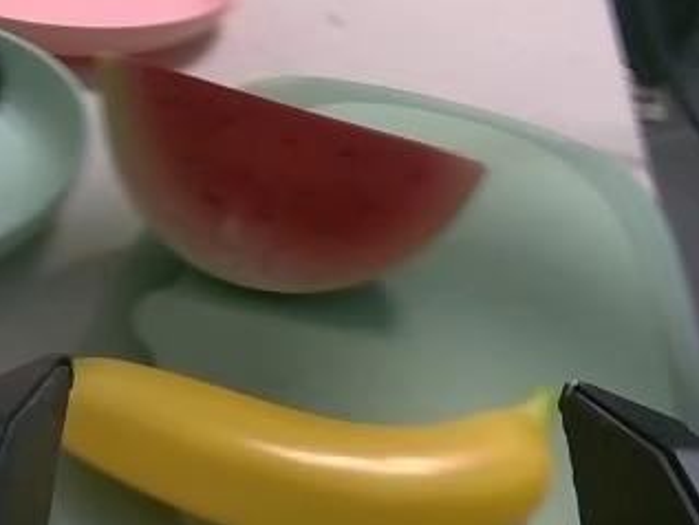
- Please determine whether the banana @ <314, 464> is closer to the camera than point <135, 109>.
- yes
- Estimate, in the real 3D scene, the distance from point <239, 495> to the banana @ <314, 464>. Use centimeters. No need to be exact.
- roughly 2 cm
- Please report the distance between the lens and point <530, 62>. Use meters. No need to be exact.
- roughly 0.51 m
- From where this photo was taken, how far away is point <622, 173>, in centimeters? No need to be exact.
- roughly 42 cm
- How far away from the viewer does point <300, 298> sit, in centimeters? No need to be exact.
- roughly 31 cm
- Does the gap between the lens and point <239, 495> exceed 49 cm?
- no
